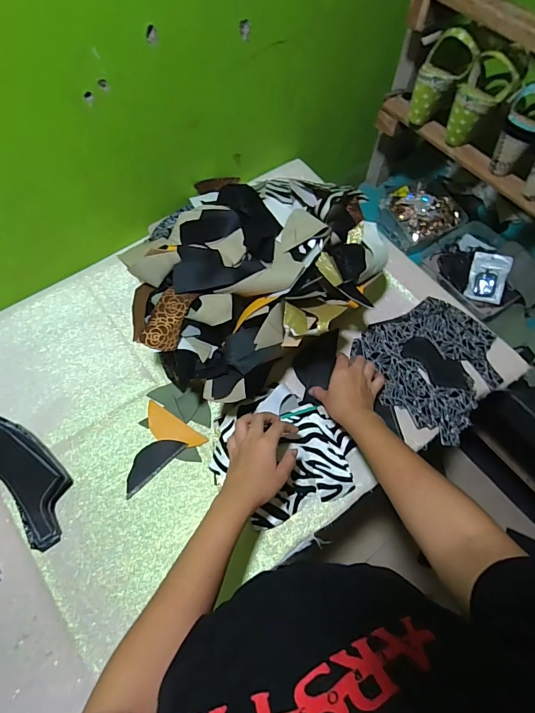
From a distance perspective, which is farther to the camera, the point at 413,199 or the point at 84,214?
the point at 413,199

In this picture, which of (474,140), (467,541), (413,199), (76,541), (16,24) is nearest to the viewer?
(467,541)

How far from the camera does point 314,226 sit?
564 mm

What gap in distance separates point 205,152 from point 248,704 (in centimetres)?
73.4

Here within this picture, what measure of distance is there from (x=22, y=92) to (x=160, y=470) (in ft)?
1.69

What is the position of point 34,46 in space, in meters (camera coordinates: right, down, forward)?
(-0.262, -0.349, 0.438)

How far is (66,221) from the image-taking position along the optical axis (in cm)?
63.2

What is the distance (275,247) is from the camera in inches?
22.30

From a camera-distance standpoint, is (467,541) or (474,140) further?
(474,140)

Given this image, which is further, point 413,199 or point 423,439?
point 413,199

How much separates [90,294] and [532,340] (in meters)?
0.88

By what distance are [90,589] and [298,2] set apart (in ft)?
2.89

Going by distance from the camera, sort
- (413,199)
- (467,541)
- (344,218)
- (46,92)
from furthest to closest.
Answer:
(413,199)
(344,218)
(46,92)
(467,541)

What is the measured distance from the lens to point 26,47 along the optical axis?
0.43 meters

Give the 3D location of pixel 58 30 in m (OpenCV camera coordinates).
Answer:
(-0.236, -0.369, 0.440)

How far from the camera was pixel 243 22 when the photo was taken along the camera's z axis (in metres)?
0.56

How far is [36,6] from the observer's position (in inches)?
16.22

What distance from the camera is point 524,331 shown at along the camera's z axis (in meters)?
0.81

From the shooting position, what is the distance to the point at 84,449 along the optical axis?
1.912ft

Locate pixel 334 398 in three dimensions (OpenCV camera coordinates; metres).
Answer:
(0.096, 0.060, 0.553)

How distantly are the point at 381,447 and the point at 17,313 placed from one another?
2.095ft

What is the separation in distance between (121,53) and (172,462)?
0.55m

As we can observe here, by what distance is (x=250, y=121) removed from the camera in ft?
2.25
